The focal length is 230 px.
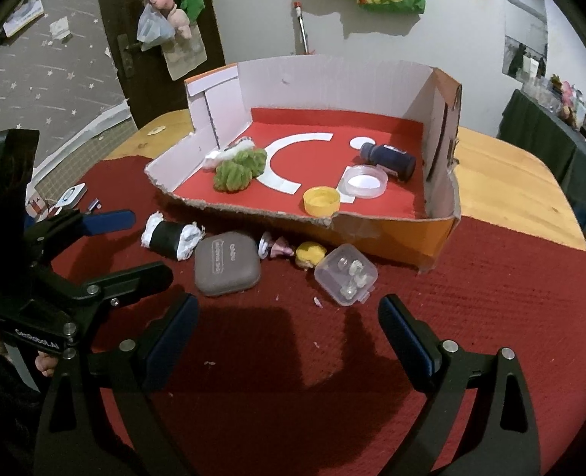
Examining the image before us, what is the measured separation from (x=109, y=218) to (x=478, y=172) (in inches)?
16.35

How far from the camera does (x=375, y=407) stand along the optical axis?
10.0 cm

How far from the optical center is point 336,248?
153 mm

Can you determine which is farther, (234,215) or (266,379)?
(234,215)

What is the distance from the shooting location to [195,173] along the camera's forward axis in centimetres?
26.4

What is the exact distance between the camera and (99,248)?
211mm

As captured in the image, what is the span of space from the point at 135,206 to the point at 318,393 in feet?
0.945

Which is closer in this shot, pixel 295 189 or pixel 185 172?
pixel 295 189

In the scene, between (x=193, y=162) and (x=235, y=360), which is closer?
(x=235, y=360)

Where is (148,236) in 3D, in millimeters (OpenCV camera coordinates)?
(-129, 0, 183)

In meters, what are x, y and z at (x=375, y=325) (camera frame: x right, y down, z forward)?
(0.052, 0.055, 0.133)

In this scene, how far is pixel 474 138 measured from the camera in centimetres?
28.6

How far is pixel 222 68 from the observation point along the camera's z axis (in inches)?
9.84

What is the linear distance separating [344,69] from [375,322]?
28.4cm

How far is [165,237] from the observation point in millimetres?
179

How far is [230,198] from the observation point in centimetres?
22.0

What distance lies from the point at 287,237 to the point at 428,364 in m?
0.128

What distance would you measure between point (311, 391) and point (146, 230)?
19.1 centimetres

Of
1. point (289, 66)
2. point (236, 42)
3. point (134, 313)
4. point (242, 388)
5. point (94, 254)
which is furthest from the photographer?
point (236, 42)

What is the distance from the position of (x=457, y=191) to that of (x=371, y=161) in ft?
0.380

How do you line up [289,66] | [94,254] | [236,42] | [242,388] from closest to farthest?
[242,388], [94,254], [289,66], [236,42]

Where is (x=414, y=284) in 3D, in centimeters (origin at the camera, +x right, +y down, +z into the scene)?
(8.5, 3.3, 14.7)

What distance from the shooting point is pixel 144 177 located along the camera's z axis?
0.970 feet
